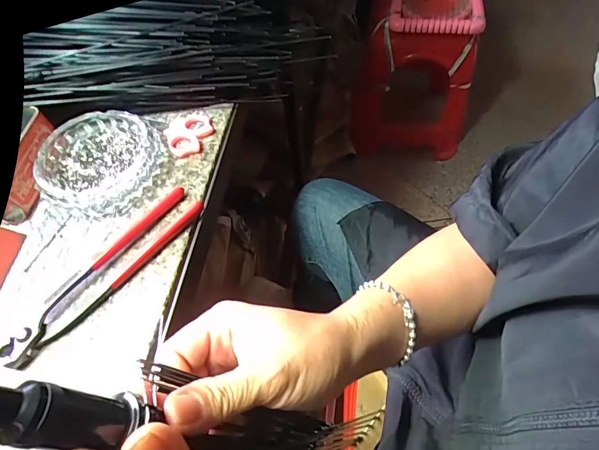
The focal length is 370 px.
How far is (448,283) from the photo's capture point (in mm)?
274

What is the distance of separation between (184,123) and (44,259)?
20.1 cm

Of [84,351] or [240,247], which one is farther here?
[240,247]

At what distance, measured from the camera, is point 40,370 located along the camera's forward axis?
0.971ft

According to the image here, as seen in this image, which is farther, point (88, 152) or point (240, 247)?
point (240, 247)

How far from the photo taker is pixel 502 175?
0.327 m

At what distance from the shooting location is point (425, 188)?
132.1 cm

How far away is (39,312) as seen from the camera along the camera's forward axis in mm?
306

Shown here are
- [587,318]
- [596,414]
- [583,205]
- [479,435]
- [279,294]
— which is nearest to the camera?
[596,414]

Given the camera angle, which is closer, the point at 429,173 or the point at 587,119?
the point at 587,119

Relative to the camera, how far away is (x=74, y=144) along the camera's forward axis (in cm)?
40.7

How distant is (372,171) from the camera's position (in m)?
1.326

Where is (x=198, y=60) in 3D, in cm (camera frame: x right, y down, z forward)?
(-11.0, -17.9, 40.1)

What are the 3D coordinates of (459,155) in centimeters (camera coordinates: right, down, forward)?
(59.5, -26.1, 137.8)

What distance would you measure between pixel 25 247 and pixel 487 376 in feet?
1.372

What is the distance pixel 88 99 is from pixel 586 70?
2.486 metres

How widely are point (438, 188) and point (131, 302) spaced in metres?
1.208

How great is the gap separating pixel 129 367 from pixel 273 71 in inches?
14.45

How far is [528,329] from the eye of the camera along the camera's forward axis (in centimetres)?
21.8

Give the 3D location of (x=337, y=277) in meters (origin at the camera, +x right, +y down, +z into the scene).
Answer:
(0.054, 0.074, 0.525)

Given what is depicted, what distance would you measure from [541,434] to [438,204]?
1152 millimetres

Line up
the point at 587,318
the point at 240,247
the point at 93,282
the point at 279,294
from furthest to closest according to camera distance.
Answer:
the point at 240,247 → the point at 279,294 → the point at 93,282 → the point at 587,318

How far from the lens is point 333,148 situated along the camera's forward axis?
1.311 meters
